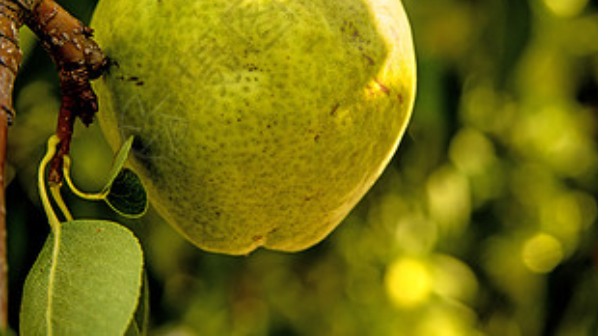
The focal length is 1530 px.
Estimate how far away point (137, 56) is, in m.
0.350
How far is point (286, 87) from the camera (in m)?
0.337
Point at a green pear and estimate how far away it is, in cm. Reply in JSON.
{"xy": [255, 51], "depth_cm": 33.9}
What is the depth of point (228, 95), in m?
0.337
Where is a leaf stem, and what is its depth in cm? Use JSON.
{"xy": [43, 184], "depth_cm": 33.1}
